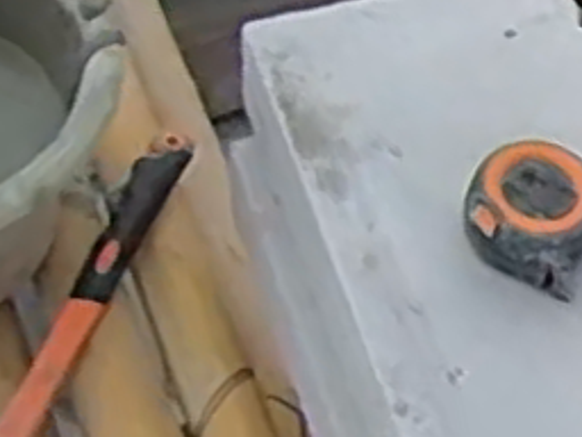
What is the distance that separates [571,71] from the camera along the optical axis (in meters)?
0.792

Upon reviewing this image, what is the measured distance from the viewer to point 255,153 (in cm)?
81.8

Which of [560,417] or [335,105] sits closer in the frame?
[560,417]

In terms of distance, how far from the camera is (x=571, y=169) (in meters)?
0.709

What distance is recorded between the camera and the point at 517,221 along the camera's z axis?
0.687m

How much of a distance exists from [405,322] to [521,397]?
0.225 feet

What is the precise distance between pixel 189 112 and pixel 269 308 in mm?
413

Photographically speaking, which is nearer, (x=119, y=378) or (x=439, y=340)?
(x=439, y=340)

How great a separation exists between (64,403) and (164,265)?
0.391 ft

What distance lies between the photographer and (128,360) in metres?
0.889

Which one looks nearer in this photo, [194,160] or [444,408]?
[444,408]

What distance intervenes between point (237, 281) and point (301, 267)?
152 millimetres

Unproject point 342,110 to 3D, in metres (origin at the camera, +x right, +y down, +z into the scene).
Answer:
(0.029, -0.060, 0.776)

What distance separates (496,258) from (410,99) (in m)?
0.132

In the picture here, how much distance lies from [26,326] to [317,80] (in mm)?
261

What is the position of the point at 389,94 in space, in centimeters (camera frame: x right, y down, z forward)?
(5.6, -6.9, 78.0)

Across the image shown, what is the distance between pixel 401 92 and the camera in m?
0.782

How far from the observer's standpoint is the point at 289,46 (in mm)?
791

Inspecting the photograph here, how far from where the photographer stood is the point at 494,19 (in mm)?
808

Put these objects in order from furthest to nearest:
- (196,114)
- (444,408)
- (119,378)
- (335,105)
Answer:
1. (196,114)
2. (119,378)
3. (335,105)
4. (444,408)

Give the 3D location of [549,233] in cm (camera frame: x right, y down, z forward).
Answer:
(12.9, 0.7, 69.0)

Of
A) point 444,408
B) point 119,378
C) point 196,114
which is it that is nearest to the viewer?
point 444,408

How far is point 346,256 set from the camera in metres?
0.727
